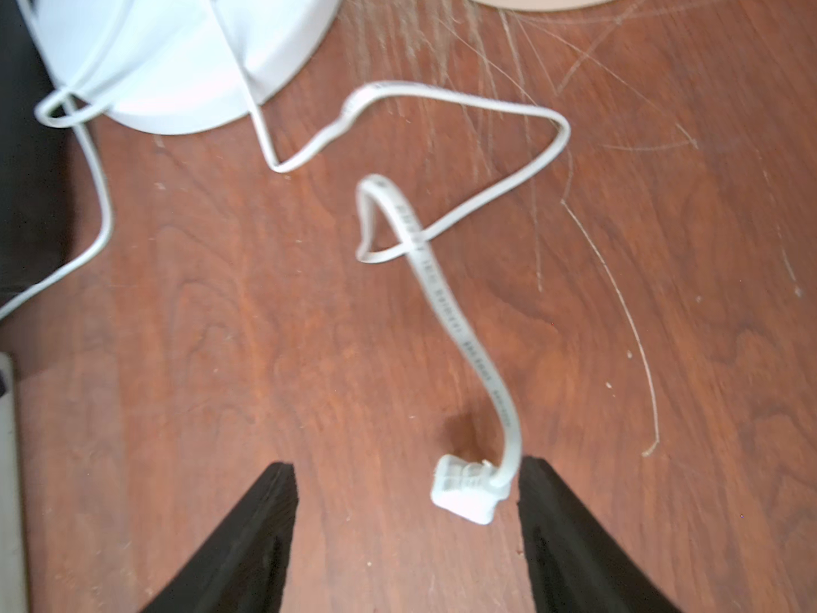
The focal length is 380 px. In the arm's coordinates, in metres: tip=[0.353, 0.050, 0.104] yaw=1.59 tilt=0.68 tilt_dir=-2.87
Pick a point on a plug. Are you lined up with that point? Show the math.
Plug: pixel (463, 491)
Spot straight below the gripper: (453, 421)
Error right in the picture ≈ 0.007 m
Error up in the picture ≈ -0.021 m
Picture right, in the arm's axes = (cos(yaw), sin(yaw)) = (cos(1.59), sin(1.59)) = (-0.019, 1.000)
Picture up, in the arm's axes = (-sin(yaw), cos(yaw)) = (-1.000, -0.019)
Move = error right × picture right + error up × picture up = 0.007 × (-0.019, 1.000) + (-0.021) × (-1.000, -0.019) = (0.021, 0.007) m
Goal = tip + move = (0.353, 0.050) + (0.021, 0.007) = (0.374, 0.057) m
Distance to move = √(0.021² + 0.007²) = 0.022 m
Lined up (within 0.02 m)? 0.022 ≥ 0.02, so no
